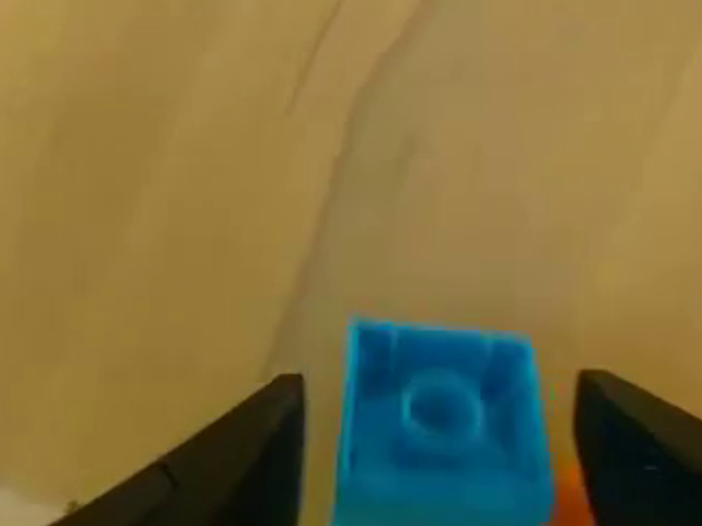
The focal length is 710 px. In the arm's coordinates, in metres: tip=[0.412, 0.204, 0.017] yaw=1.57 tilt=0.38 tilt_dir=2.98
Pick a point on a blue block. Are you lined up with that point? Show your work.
Blue block: pixel (446, 477)
Spot straight below the gripper: (447, 398)
Offset right in the image ≈ -0.001 m
Offset up in the image ≈ -0.010 m
Image right, in the arm's axes = (cos(yaw), sin(yaw)) = (cos(1.57), sin(1.57)) = (0.001, 1.000)
Image up, in the arm's axes = (-sin(yaw), cos(yaw)) = (-1.000, 0.001)
Move = offset right × image right + offset up × image up = -0.001 × (0.001, 1.000) + (-0.010) × (-1.000, 0.001) = (0.010, -0.001) m
New position = tip + move = (0.412, 0.204) + (0.010, -0.001) = (0.422, 0.203) m
Length of the move = √(0.010² + (-0.001)²) = 0.010 m
Lined up (within 0.02 m)? 0.010 < 0.02, so yes
